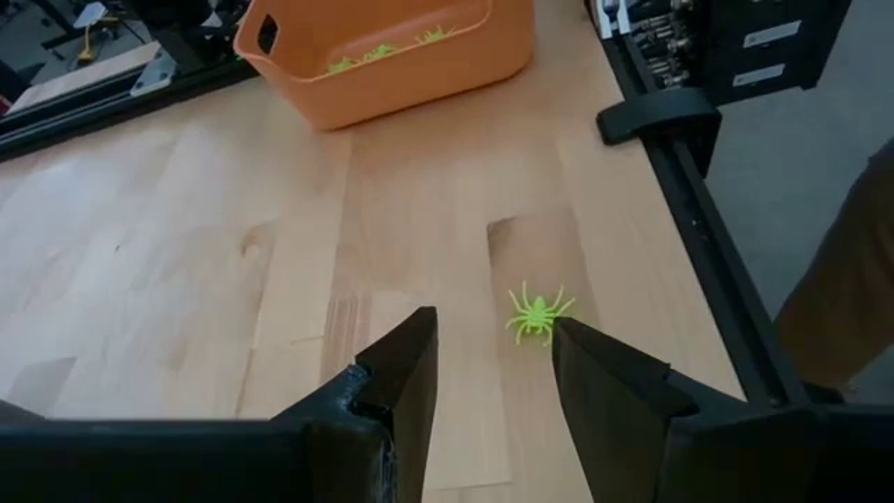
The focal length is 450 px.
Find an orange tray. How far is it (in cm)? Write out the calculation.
Position in the image: (393, 57)
Edge pixels: (252, 65), (525, 65)
Apparent size = 525 - 252 = 273 px
Real size ~ 18.4 cm
Distance = focal length * real size / apparent size = 450 * 18.4 / 273 = 30.3 cm
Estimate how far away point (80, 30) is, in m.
3.73
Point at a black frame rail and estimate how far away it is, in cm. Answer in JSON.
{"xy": [706, 238], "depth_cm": 21.2}
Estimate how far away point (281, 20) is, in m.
0.36
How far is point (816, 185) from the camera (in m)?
1.12
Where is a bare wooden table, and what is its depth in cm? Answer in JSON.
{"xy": [169, 252], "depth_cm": 33.0}
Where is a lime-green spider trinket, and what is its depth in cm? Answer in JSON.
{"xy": [538, 310], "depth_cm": 21.0}
